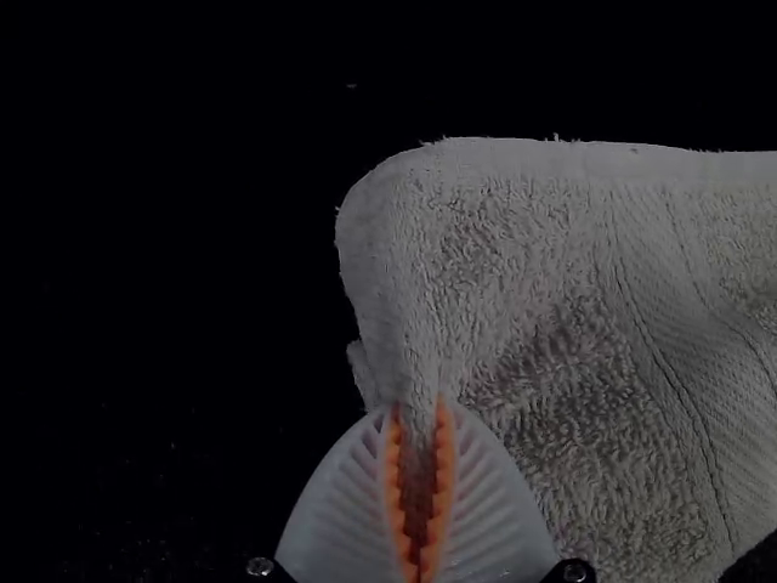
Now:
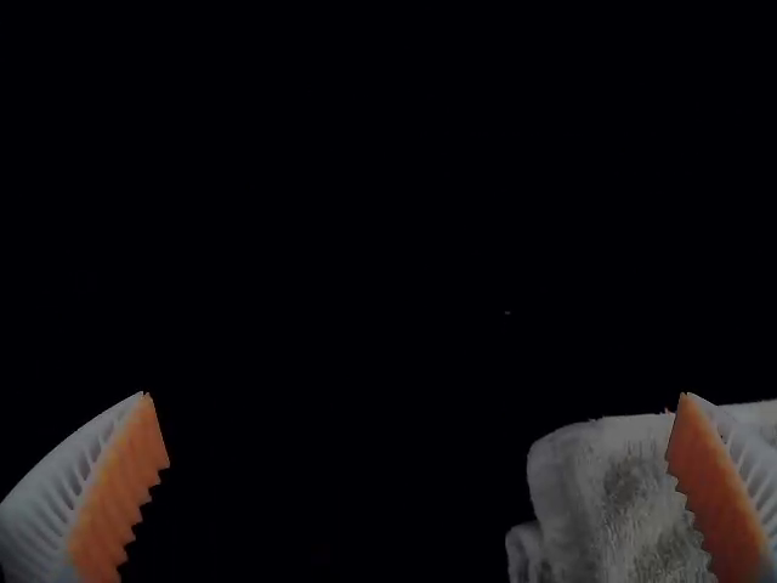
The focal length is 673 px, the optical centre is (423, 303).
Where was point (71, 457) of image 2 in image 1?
on the gripper
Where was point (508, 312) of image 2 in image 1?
[353, 85]
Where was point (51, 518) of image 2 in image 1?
on the gripper
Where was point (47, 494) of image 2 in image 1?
on the gripper
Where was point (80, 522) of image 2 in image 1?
on the gripper
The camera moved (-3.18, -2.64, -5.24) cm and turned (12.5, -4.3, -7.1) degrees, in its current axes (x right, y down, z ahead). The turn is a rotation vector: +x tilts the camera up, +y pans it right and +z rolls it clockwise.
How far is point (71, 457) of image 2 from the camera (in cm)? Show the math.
Match in image 1: it moves with the camera, so can't triangulate
Depth by eye ≈ 9.8 cm
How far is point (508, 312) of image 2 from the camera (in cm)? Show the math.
Match in image 1: (353, 85)
Lens distortion: too large to triangulate
Depth by eye ≈ 24.6 cm
